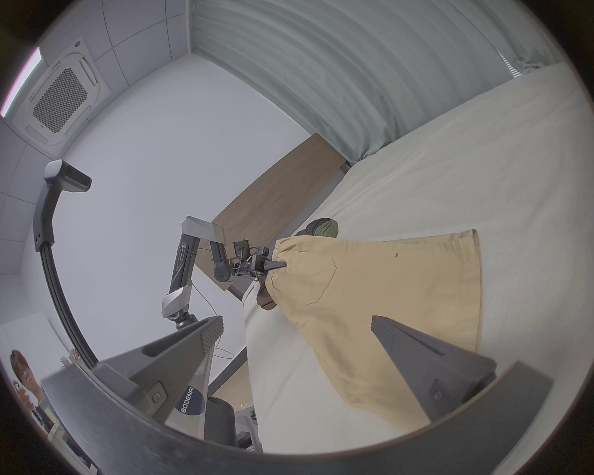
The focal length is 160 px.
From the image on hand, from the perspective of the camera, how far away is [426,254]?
20.5cm

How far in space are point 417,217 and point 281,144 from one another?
1303mm

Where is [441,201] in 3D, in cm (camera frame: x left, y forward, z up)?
(-30.6, 26.4, 7.8)

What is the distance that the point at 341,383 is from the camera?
164 mm

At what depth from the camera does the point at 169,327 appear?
0.895 meters

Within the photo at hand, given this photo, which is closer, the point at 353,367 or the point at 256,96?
the point at 353,367

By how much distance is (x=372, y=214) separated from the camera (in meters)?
0.479

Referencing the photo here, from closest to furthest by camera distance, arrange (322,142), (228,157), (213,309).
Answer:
(213,309), (228,157), (322,142)

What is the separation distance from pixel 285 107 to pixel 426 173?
1441mm

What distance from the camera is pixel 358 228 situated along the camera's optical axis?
1.600 ft

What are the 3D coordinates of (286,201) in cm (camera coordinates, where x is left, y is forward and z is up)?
(7.6, 118.8, 27.3)

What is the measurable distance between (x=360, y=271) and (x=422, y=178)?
0.347 metres

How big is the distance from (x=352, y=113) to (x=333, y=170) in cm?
49.6

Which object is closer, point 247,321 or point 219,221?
point 247,321

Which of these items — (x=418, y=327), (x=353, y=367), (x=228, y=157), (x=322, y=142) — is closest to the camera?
(x=418, y=327)

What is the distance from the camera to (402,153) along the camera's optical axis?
0.633m

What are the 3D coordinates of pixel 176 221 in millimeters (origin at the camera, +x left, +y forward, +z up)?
(858, 986, 119)

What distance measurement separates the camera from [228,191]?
1.114 metres

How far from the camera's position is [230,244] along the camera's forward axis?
1039 mm

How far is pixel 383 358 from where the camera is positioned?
15.3 centimetres

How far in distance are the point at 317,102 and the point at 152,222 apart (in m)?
1.587

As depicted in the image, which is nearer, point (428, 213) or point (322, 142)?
point (428, 213)

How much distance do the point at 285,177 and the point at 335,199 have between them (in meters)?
0.481
